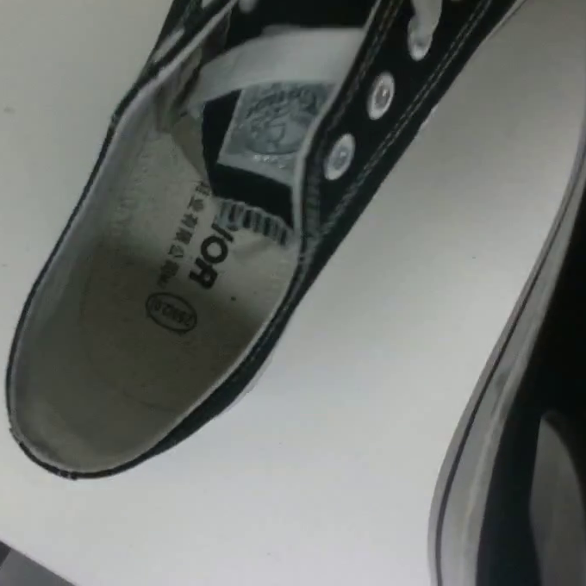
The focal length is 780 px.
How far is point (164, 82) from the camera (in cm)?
18.1
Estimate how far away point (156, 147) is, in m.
0.229
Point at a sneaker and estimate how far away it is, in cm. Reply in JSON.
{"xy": [308, 59], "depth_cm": 16.7}
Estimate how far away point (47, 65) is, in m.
0.260
